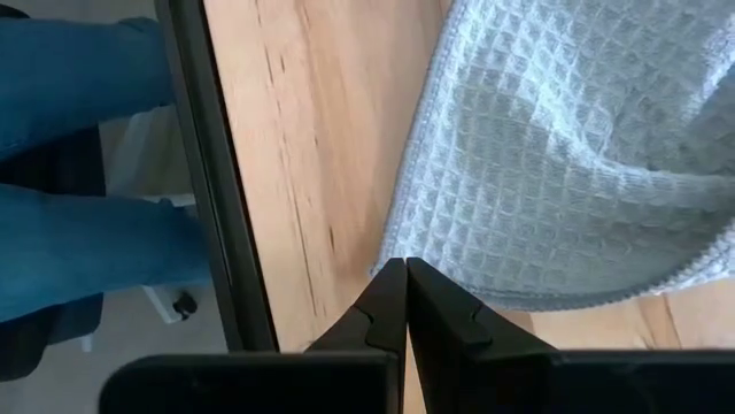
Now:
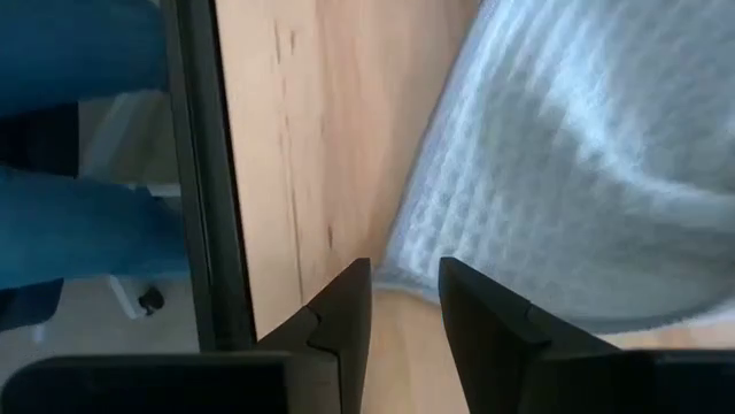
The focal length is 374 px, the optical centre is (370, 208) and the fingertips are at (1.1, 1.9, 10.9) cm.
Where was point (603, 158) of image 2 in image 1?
[570, 147]
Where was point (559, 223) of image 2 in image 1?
[536, 210]
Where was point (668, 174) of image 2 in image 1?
[635, 156]
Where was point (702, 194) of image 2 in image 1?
[663, 175]
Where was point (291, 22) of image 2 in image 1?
[278, 44]
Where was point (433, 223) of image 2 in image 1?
[422, 219]
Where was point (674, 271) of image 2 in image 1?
[644, 245]
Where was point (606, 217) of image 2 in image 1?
[579, 202]
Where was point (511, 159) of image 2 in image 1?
[488, 155]
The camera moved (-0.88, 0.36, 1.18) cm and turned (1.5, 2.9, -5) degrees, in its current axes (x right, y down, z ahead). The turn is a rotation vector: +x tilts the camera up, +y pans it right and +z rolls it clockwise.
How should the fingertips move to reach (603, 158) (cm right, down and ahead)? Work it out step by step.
Match in image 1: (570, 147)
Lens distortion: small
Corrected for the turn = (570, 147) rotated by (-1.5, -2.9, 5) degrees = (550, 175)
Disparity in x = 550 − 603 = -53 px
Pixels from centre = 550 − 370 = 180 px
Depth = (focal length × move right − pixels from centre × move ahead) ÷ disparity = (374 × (-0.88) − 180 × 1.18) ÷ (-53) = (-329.12 − 212.4) ÷ (-53) = -541.52 ÷ (-53) = 10.2 cm
Right of the camera = (x − centre x) × depth ÷ focal length = (603 − 370) × 10.2 ÷ 374 = 6.4 cm
Down from the camera = (y − centre y) × depth ÷ focal length = (158 − 208) × 10.2 ÷ 374 = -1.4 cm
From the fingertips = (right, down, depth) − fingertips = (6.4, -1.4, 10.2) − (1.1, 1.9, 10.9) = (5.3, -3.3, -0.7) cm
Would the fingertips close on that exact spot? no
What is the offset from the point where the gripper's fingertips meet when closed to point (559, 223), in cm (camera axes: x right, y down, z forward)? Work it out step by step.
Match in image 1: (536, 210)
Lens distortion: small
Corrected for the turn = (536, 210) rotated by (-1.5, -2.9, 5) degrees = (513, 233)
Disparity in x = 513 − 559 = -46 px
Pixels from centre = 513 − 370 = 143 px
Depth = (focal length × move right − pixels from centre × move ahead) ÷ disparity = (374 × (-0.88) − 143 × 1.18) ÷ (-46) = (-329.12 − 168.74) ÷ (-46) = -497.86 ÷ (-46) = 10.8 cm
Right of the camera = (x − centre x) × depth ÷ focal length = (559 − 370) × 10.8 ÷ 374 = 5.5 cm
Down from the camera = (y − centre y) × depth ÷ focal length = (223 − 208) × 10.8 ÷ 374 = 0.4 cm
From the fingertips = (right, down, depth) − fingertips = (5.5, 0.4, 10.8) − (1.1, 1.9, 10.9) = (4.4, -1.5, -0.1) cm
Would the fingertips close on that exact spot? maybe
